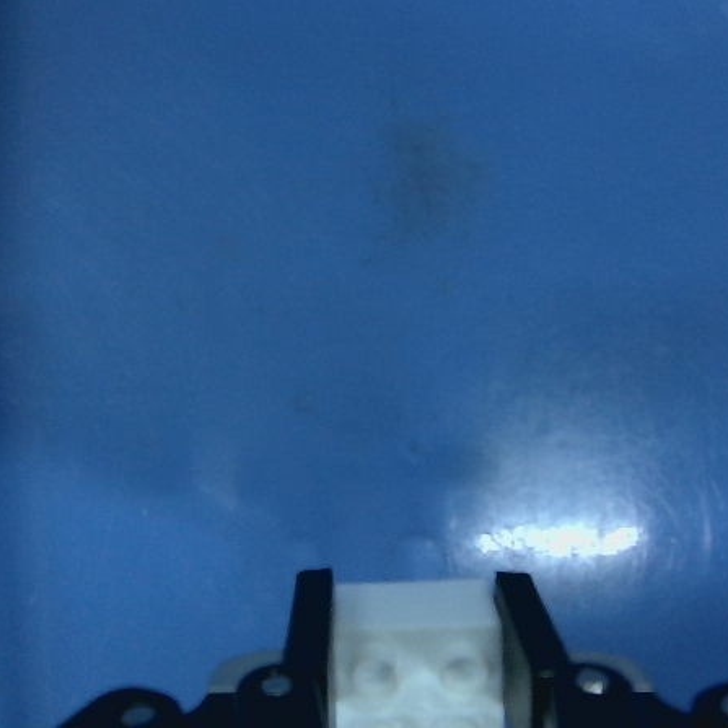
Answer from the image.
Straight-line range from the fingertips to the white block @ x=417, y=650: 0.9 in.
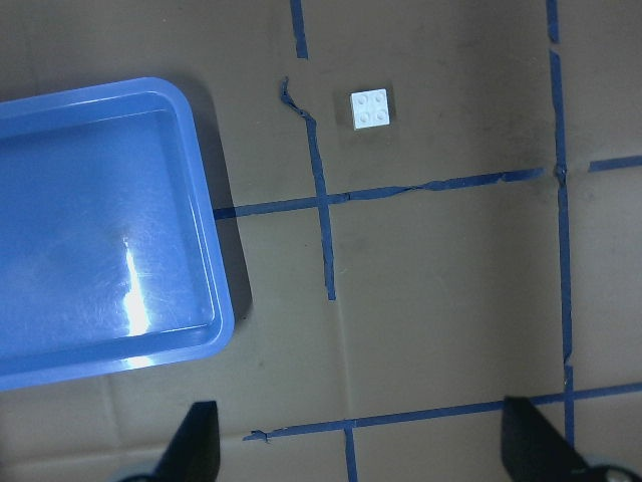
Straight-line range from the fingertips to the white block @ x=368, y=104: 12.8 in.
